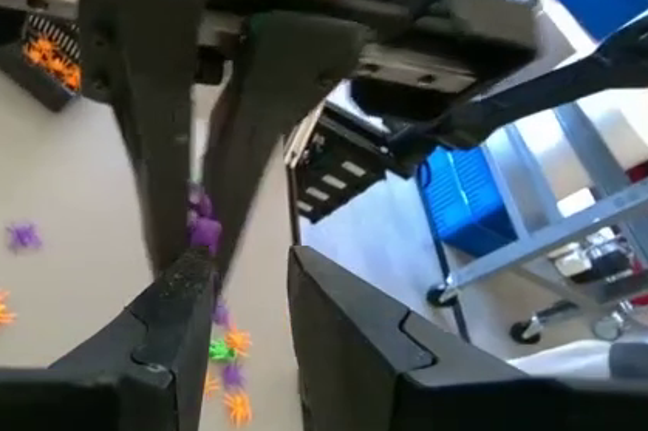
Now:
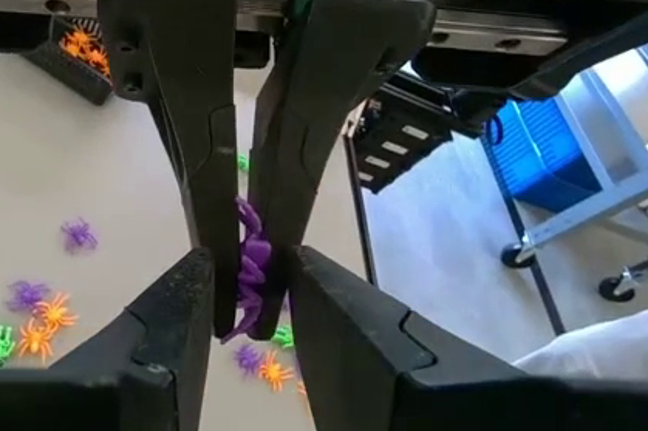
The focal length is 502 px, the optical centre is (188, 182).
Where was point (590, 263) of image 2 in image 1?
[503, 307]
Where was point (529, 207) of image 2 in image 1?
[454, 250]
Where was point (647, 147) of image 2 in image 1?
[558, 204]
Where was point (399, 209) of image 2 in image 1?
[335, 240]
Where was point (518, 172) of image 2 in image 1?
[447, 217]
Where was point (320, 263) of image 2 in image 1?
on the gripper
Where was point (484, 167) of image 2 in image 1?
[418, 210]
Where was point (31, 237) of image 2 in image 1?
out of view
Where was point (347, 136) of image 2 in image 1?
[289, 166]
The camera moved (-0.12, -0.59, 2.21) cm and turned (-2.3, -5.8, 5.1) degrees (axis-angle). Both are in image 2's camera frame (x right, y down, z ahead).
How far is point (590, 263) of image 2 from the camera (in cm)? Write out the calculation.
Same point in image 1: (503, 307)
Lens distortion: small
Corrected for the turn = (503, 307) rotated by (2.3, 5.8, -5.1) degrees = (586, 262)
Shift in x = 586 - 590 = -4 px, too small to triangulate
Depth by eye: about 219.2 cm
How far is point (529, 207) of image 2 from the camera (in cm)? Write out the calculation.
Same point in image 1: (454, 250)
Lens distortion: small
Corrected for the turn = (454, 250) rotated by (2.3, 5.8, -5.1) degrees = (526, 206)
Shift in x = 526 - 529 = -3 px, too small to triangulate
Depth by eye: about 227.5 cm
